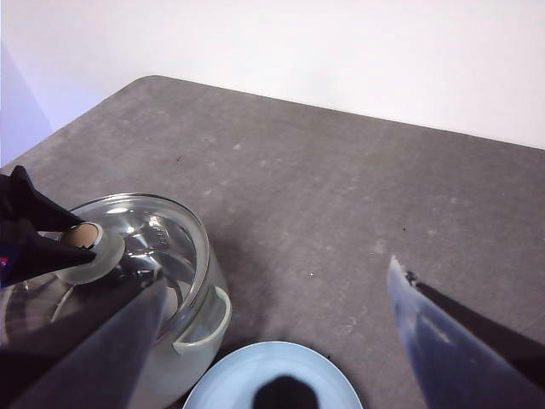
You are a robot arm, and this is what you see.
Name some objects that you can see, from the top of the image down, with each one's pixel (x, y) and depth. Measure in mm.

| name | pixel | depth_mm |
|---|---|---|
| white cooking pot | [130, 235] | 500 |
| light blue plate | [233, 382] | 445 |

